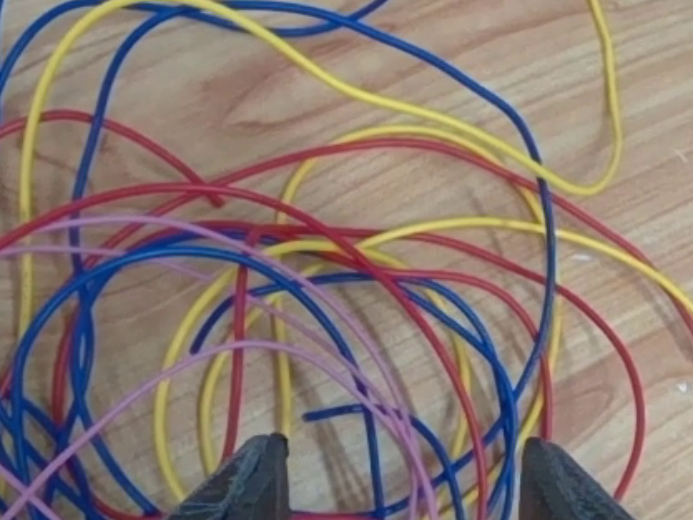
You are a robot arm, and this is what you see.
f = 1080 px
Guess how far the point at (298, 133) is from the lens. Answer in cm. Digits only.

24.5

What's the depth to the point at (688, 243) (cm)? Digits only.

26.8

Depth of the point at (532, 9) from the viewer (cm)? Digits only.

27.1

Estimate the distance that separates the point at (110, 125) and the point at (688, 243). Answer in cm. Digits only.

14.3

Can you tell how far the point at (110, 125) is from the camera (cm)? Digits only.

22.0

Which lies at the greater depth: the point at (183, 472) or the point at (609, 298)?

point at (609, 298)

How far is the point at (424, 519) from me, looking through this camera (cm)? Digits only.

22.7

